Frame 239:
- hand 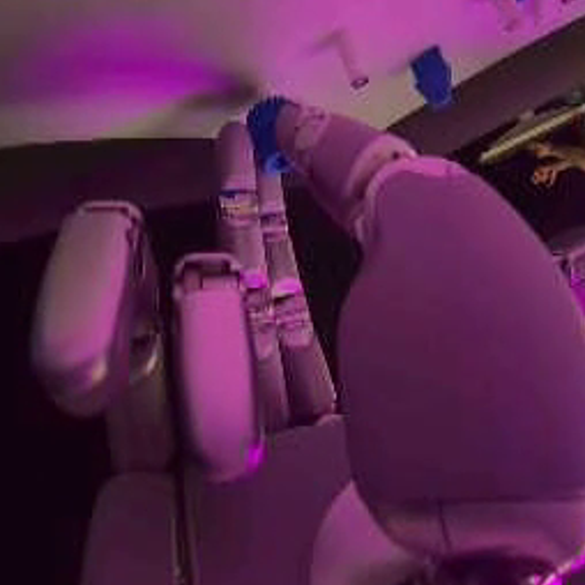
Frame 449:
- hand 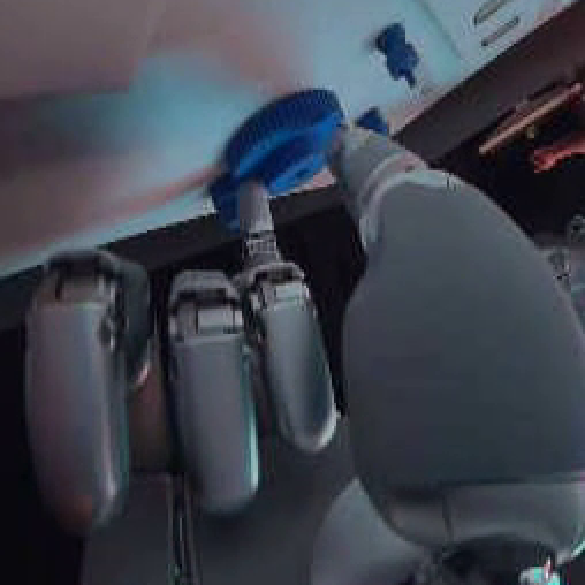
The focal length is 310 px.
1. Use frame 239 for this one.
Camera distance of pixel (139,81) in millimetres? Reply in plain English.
Depth: 90 mm.
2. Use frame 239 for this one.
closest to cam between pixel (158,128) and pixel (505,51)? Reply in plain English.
Pretty sure it's pixel (158,128).
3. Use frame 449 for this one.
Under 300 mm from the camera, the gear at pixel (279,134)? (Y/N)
Y
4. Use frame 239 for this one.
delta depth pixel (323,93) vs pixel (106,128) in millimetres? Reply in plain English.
Approximately 47 mm.
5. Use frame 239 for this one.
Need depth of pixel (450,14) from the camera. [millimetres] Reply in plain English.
Approximately 107 mm.
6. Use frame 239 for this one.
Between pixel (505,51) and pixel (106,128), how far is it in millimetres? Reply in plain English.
~245 mm
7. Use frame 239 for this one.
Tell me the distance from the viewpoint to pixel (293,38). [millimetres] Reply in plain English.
Roughly 100 mm.
